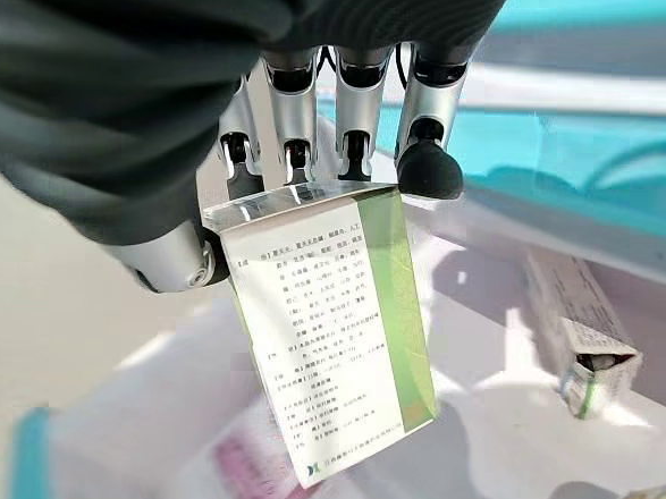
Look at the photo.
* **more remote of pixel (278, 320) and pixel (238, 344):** pixel (238, 344)
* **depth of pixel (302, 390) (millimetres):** 82
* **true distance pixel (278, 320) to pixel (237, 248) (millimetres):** 18
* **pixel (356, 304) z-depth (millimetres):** 81
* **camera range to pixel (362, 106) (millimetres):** 109
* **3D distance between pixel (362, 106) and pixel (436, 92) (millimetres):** 24
